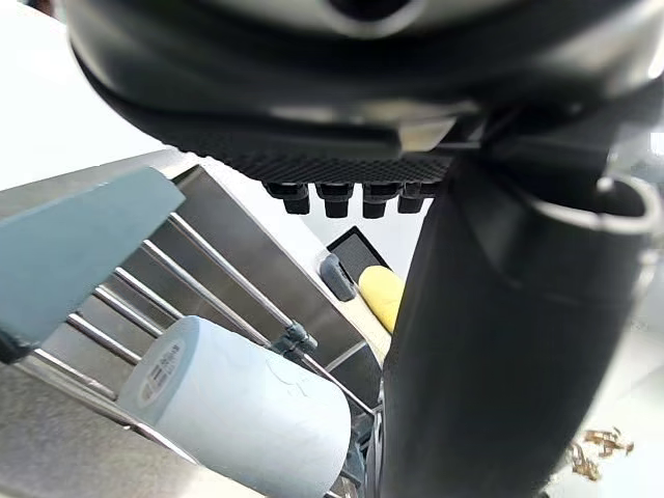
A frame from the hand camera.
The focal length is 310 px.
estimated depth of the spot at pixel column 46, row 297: 8.4cm
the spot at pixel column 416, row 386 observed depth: 6.3cm
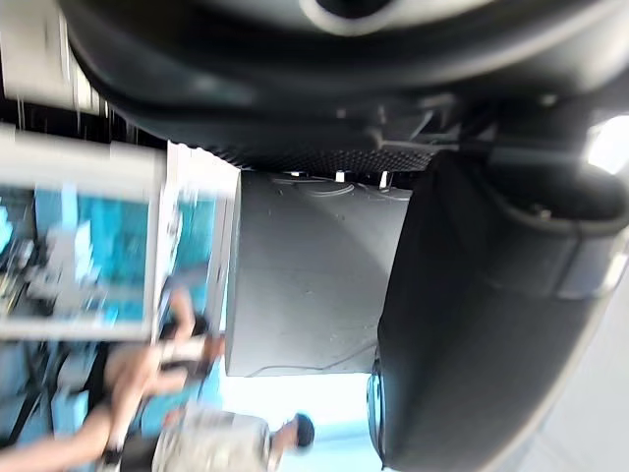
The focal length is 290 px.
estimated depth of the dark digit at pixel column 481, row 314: 4.4cm
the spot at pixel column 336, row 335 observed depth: 8.7cm
